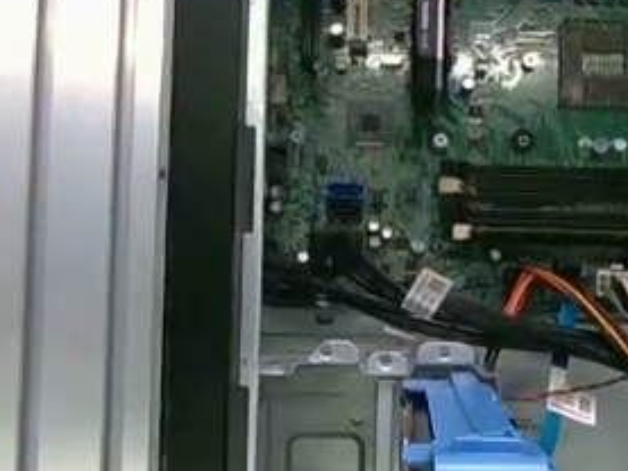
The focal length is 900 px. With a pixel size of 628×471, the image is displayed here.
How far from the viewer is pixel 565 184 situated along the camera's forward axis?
40.3 centimetres

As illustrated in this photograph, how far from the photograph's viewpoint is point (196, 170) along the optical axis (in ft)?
0.87

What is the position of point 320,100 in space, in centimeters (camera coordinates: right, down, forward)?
(0.4, -6.2, 42.3)

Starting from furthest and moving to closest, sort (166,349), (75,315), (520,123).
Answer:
(75,315) > (520,123) > (166,349)

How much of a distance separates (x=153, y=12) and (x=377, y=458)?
0.795ft

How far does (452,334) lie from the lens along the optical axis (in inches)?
13.77

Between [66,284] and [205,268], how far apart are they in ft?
0.67

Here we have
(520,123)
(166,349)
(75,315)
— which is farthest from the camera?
(75,315)

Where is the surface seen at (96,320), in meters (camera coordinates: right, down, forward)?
(-0.103, 0.041, 0.445)

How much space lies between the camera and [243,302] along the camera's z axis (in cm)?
26.7

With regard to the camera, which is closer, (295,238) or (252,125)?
(252,125)

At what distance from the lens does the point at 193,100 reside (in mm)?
267

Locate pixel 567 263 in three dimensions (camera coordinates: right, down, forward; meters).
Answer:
(0.114, 0.013, 0.394)

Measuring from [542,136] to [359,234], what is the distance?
0.320 feet

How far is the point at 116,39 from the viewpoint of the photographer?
0.46 meters

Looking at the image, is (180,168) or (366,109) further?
(366,109)

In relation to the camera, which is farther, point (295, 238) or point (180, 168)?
point (295, 238)

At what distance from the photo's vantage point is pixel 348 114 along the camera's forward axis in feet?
1.38

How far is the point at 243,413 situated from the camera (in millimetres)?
263

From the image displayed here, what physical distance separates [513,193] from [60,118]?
0.22 metres

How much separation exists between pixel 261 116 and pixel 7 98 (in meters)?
0.23

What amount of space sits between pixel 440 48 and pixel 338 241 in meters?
0.09

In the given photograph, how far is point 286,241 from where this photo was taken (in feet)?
1.37
